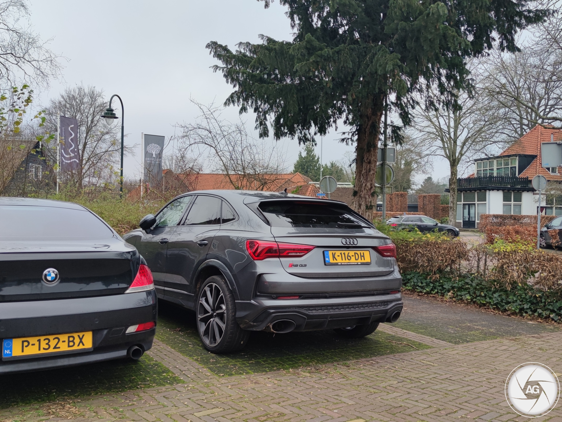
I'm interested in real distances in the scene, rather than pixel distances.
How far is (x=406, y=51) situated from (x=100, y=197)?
802 centimetres

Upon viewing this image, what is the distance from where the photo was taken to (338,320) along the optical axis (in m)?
4.56

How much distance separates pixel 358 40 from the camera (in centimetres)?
1148

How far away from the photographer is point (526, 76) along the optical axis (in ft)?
71.7

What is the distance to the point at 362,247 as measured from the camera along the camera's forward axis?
4842 mm

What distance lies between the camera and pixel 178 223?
5842 mm

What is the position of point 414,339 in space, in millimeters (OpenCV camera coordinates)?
(1504, 1456, 5818)

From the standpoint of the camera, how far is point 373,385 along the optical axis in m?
4.17

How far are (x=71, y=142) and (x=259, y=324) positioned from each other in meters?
12.8

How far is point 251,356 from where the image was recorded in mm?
4861

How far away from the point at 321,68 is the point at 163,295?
6739 mm

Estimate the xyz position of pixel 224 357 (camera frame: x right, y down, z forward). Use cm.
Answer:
(-52, 136, 473)

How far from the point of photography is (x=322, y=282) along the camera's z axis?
4476 mm

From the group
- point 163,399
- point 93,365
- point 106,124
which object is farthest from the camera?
point 106,124

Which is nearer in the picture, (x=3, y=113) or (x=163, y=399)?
(x=163, y=399)

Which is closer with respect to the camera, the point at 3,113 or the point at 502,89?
the point at 3,113

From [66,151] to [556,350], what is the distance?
12.5 meters

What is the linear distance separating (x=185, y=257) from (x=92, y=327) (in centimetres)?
192

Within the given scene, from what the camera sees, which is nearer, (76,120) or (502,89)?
(76,120)

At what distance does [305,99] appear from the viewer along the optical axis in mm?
11674

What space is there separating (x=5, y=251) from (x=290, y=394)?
2266 millimetres

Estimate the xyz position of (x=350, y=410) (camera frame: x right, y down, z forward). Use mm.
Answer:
(486, 1391, 3569)

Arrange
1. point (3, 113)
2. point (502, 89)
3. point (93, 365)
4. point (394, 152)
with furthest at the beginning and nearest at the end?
1. point (502, 89)
2. point (394, 152)
3. point (3, 113)
4. point (93, 365)
